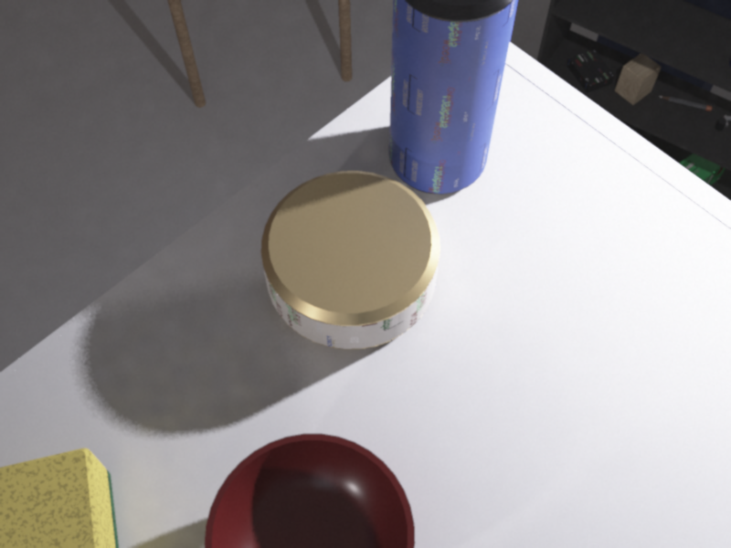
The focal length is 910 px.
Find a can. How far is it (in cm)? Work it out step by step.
Position in the image: (351, 259)
Edges: (350, 171), (350, 348)
Size in pixels = 348 − 171 = 177 px
Physical size ≈ 8.7 cm
Distance from the camera = focal length × physical size / size in pixels = 910 × 8.7 / 177 = 44.7 cm
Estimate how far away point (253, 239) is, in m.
0.469
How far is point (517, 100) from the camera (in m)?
0.511
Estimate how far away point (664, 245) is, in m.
0.466
